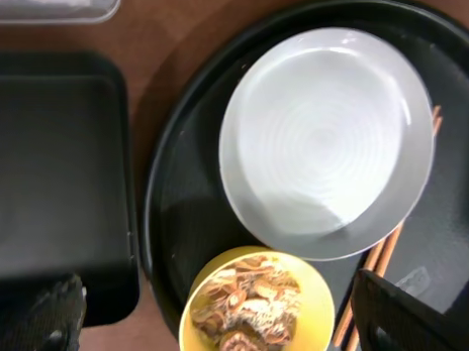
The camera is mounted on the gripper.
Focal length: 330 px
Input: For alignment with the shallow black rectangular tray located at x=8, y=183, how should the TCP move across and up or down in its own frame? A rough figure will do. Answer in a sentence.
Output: To center the shallow black rectangular tray located at x=8, y=183 on the tool axis, the gripper moves 155 mm left and 39 mm down.
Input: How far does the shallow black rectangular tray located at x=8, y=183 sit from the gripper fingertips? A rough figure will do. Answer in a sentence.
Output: The shallow black rectangular tray located at x=8, y=183 sits 212 mm from the gripper's fingertips.
